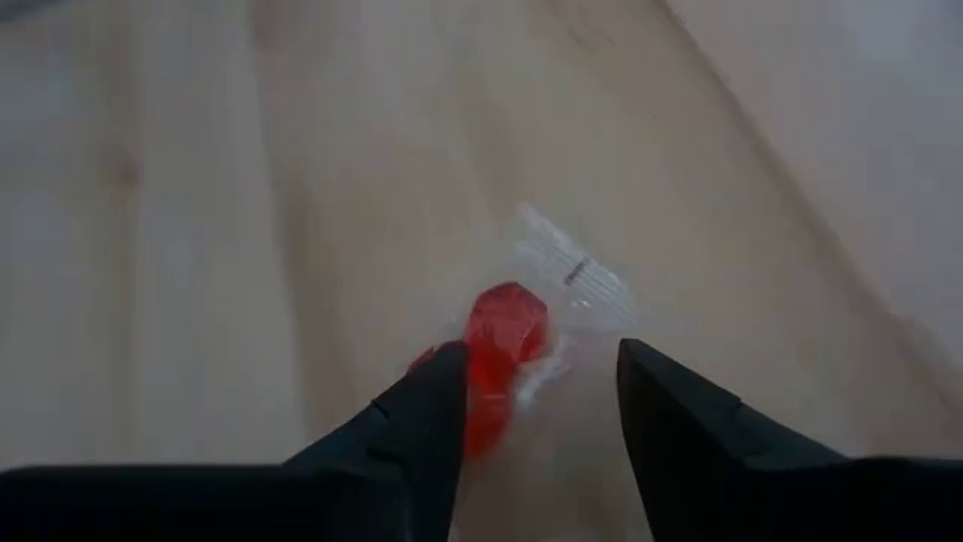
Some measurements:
Input: Across and up/down, how far is the red sweet at (504, 339) from where the TCP is pointing in cm?
Output: left 0.6 centimeters, up 0.2 centimeters
Input: Give me the range from the camera to the red sweet at (504, 339).
[A] 18.8 centimeters
[B] 11.3 centimeters
[C] 31.3 centimeters
Output: B
